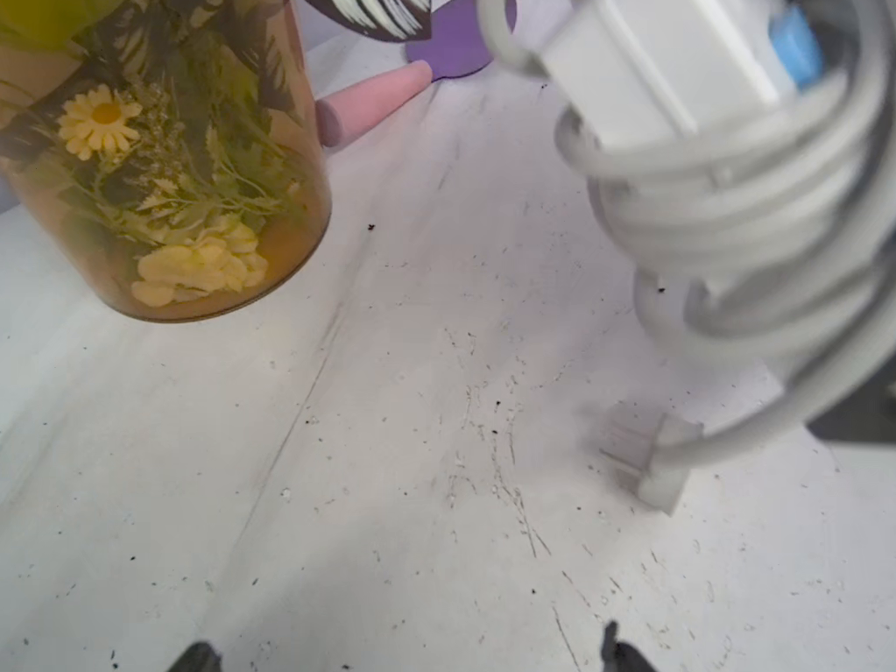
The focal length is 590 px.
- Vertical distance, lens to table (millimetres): 221
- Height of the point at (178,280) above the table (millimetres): 28
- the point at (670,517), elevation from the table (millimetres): 0
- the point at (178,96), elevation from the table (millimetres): 106
